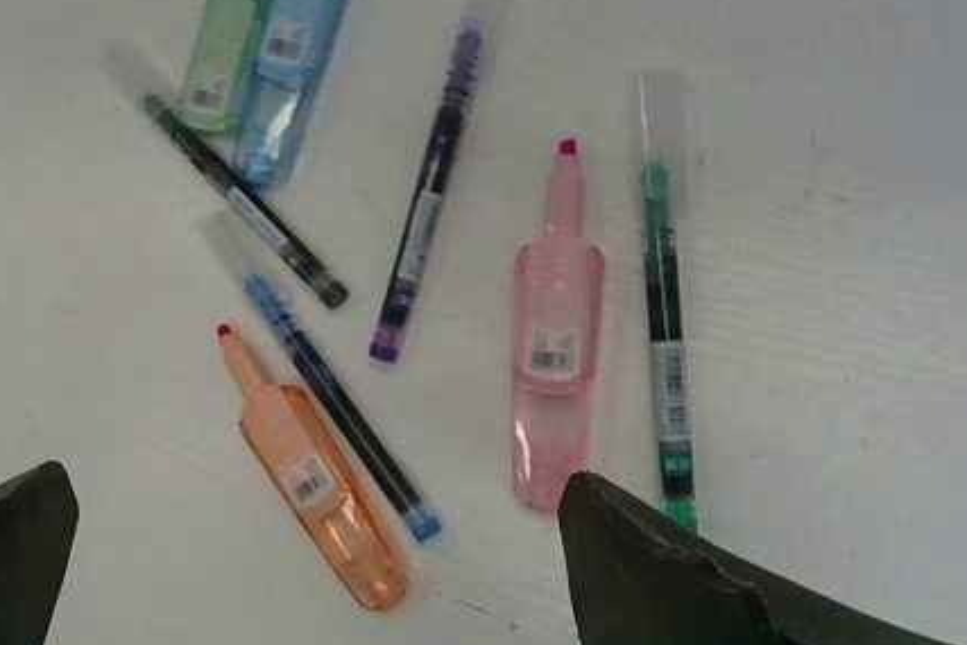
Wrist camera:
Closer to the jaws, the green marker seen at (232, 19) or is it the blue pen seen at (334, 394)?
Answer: the blue pen
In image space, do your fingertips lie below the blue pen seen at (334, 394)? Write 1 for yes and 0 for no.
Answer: 1
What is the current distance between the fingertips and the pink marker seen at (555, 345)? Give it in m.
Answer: 0.14 meters
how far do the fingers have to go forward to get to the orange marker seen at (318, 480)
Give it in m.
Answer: 0.09 meters
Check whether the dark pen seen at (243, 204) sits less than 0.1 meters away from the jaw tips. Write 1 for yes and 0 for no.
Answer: 0
